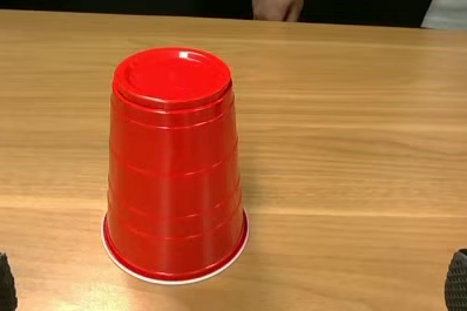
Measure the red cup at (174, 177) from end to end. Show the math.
Physical span ≈ 13.5 cm
Edges: (174, 48), (174, 283)
Apparent span = 283 - 48 = 235 px
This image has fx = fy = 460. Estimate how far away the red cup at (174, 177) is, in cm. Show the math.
Depth = focal length × physical span / apparent span = 460 × 13.5 / 235 = 26.4 cm
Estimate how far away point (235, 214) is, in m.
0.271
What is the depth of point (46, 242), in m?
0.285
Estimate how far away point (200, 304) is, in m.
0.255
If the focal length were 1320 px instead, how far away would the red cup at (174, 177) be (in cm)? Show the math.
Depth = focal length × physical span / apparent span = 1320 × 13.5 / 235 = 75.8 cm
